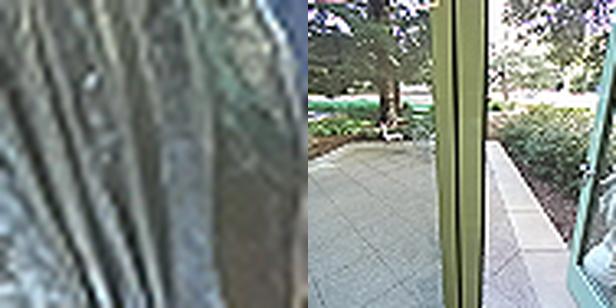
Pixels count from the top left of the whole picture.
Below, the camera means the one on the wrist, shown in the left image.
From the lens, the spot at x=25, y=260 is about 13 centimetres away.
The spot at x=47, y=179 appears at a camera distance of 14 centimetres.
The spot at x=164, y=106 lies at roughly 15 centimetres from the camera.
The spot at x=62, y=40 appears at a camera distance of 15 centimetres.
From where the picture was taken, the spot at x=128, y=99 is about 15 centimetres away.
